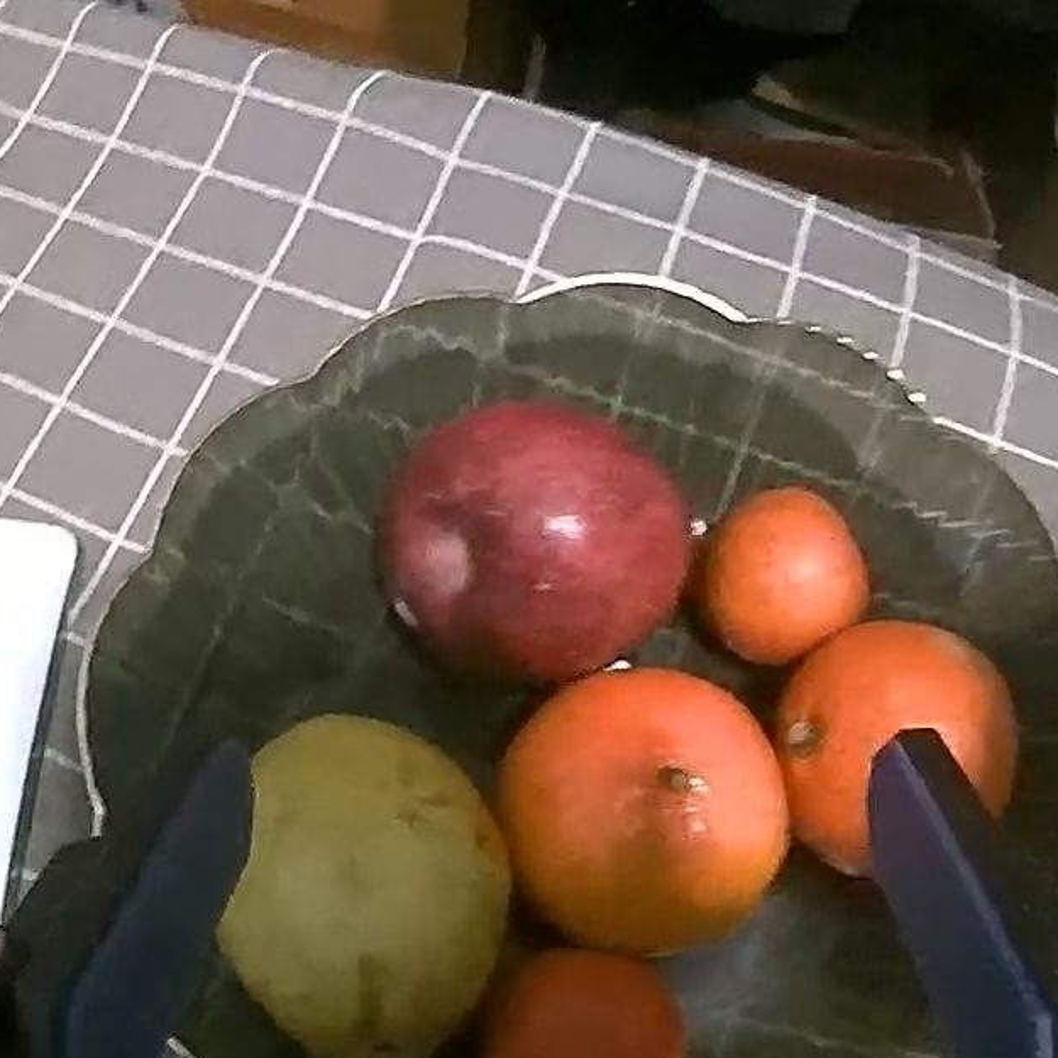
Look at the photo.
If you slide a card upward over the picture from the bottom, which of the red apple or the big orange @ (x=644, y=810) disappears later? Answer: The red apple.
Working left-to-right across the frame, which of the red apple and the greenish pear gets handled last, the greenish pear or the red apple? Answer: The red apple.
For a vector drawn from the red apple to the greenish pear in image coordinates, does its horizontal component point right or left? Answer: Left.
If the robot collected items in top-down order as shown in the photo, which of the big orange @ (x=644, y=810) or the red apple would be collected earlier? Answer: The red apple.
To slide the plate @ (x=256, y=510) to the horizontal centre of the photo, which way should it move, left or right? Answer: Right.
